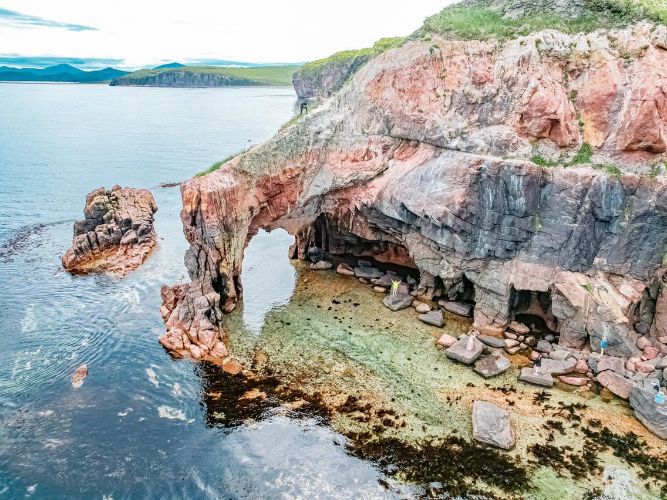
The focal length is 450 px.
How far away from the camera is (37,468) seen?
1733 centimetres

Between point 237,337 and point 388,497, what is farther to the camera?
point 237,337

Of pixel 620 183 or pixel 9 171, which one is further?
pixel 9 171

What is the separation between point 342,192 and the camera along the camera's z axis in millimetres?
30110

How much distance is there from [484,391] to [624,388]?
6242 millimetres

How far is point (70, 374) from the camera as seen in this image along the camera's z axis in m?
22.9

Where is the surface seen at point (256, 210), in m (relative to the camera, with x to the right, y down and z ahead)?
(-5.05, -2.59, 29.35)

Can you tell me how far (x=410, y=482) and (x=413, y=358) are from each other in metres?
7.60

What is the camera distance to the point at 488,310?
2604 centimetres

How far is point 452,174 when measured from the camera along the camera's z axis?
25.1 m

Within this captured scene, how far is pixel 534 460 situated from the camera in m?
17.0

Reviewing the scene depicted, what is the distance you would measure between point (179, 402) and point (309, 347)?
22.9 ft

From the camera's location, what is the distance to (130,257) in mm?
36728

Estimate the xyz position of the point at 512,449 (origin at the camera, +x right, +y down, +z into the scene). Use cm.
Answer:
(698, 778, 1756)

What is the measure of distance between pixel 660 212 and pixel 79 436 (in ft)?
92.8

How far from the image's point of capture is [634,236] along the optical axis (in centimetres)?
2236

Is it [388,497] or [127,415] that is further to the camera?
[127,415]

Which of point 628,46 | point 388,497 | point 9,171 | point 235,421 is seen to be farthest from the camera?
point 9,171

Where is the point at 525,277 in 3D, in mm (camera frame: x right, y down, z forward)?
(10522, 1529, 24670)

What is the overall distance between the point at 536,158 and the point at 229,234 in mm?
17992

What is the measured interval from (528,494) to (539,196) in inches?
569

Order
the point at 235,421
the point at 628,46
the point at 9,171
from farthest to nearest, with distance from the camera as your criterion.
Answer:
the point at 9,171 → the point at 628,46 → the point at 235,421

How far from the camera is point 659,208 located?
21.7 m
